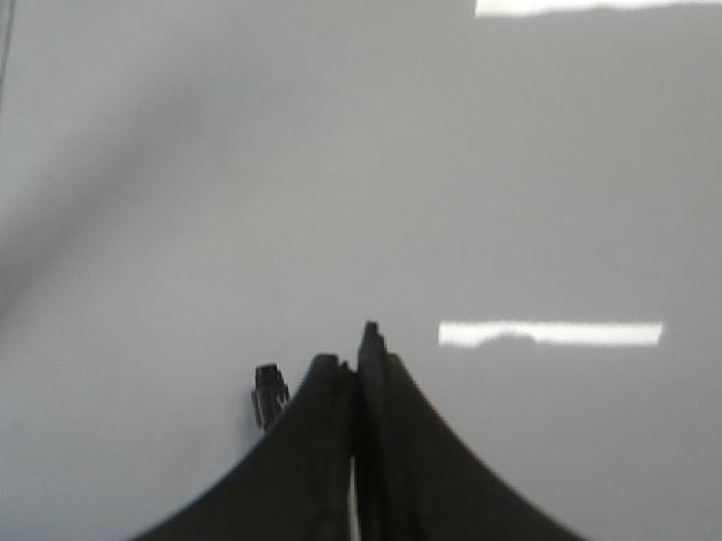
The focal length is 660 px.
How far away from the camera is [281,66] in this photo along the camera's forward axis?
44.3 centimetres

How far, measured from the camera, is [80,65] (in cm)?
44.8

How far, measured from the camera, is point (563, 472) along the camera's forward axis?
38.9cm

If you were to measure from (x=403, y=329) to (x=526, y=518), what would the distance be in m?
0.336

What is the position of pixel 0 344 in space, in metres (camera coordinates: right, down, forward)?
(-0.224, 0.046, 0.416)

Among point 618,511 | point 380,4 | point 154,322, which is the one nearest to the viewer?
point 618,511

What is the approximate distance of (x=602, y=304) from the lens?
15.90 inches

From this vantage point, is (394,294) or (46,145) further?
(46,145)

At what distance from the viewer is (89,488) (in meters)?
0.399

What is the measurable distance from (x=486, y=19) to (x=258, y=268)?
8.85 inches

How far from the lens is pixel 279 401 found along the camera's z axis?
37.6 centimetres

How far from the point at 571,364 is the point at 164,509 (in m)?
0.255

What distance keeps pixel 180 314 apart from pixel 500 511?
1.200 ft

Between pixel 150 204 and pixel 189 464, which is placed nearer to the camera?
pixel 189 464

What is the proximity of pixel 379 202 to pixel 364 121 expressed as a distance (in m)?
0.056

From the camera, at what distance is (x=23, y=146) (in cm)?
43.9

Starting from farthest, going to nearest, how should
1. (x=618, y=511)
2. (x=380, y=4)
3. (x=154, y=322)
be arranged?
(x=380, y=4) → (x=154, y=322) → (x=618, y=511)

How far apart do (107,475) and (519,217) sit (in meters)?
0.295

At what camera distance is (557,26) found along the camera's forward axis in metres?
0.439

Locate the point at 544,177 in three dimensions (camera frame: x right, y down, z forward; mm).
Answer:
(116, -59, 420)

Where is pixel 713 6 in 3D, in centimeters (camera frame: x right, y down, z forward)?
(23.3, -17.5, 43.8)

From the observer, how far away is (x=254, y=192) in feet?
1.402
